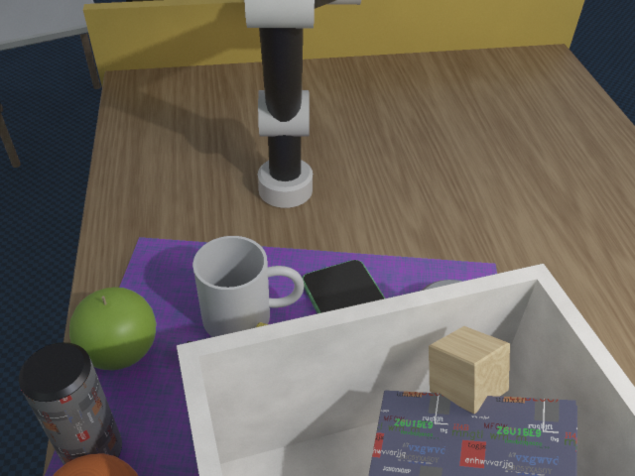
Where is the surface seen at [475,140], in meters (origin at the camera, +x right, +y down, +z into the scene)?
(0.231, -0.142, 0.940)

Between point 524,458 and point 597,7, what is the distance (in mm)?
3362

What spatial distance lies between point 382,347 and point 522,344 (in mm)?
132

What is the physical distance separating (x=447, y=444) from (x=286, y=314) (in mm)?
277

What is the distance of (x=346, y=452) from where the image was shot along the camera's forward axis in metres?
0.587

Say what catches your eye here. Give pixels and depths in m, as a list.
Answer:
- mug (236,270): 0.697 m
- can (69,402): 0.486 m

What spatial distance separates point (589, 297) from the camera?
0.732 m

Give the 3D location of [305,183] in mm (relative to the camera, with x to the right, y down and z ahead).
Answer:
(-16, -68, 812)

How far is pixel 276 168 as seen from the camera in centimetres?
79.9

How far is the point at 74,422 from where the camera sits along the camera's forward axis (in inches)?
19.87

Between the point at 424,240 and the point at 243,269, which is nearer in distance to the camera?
the point at 243,269

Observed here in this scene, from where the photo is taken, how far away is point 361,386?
0.555 metres

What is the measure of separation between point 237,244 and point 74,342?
0.600 feet

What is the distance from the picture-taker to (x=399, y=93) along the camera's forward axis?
3.360 ft

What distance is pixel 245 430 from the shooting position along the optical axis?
55.0 centimetres

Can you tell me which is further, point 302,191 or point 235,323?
point 302,191

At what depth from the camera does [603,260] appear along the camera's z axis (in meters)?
0.773

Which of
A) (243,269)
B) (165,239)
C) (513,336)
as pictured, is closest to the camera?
(513,336)
